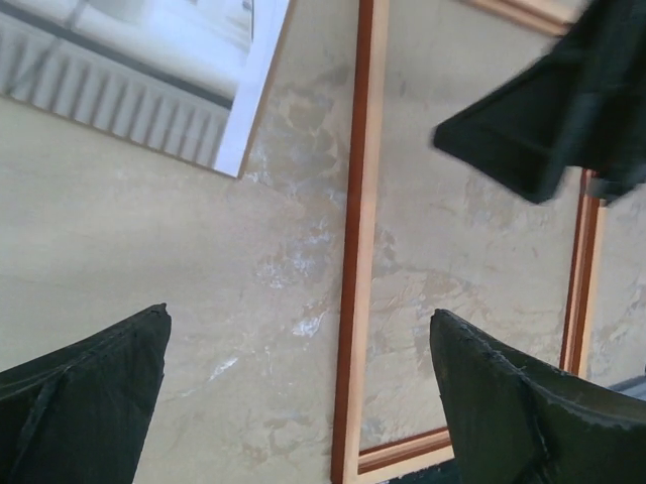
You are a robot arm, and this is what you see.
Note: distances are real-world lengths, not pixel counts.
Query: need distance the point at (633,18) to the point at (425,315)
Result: 11.0 in.
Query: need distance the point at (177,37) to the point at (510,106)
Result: 7.7 in.
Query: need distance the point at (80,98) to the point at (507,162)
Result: 9.2 in.
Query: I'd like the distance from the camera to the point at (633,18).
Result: 6.2 in.
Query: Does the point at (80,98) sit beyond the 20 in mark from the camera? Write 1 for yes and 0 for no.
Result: 0
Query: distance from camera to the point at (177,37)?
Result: 10.3 in.
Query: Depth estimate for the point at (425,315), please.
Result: 15.5 in.
